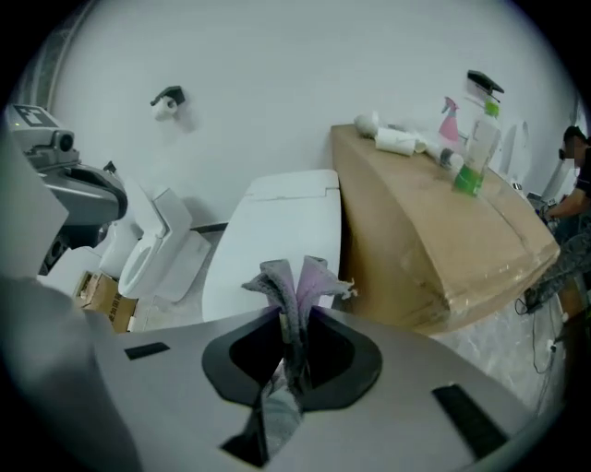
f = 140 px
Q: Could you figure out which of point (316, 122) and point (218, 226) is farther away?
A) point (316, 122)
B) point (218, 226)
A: B) point (218, 226)
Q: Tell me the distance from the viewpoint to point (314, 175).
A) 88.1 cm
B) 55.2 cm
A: B) 55.2 cm
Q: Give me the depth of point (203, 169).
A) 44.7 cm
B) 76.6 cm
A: B) 76.6 cm
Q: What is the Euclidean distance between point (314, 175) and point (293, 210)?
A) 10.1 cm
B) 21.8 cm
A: B) 21.8 cm
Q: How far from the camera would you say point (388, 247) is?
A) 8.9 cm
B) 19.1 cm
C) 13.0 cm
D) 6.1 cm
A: B) 19.1 cm
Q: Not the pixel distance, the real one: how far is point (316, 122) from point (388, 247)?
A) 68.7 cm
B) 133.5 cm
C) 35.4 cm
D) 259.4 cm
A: A) 68.7 cm
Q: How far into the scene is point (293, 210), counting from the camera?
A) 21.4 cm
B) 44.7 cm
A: B) 44.7 cm
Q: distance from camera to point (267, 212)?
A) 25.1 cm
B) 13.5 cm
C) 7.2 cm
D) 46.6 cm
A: D) 46.6 cm
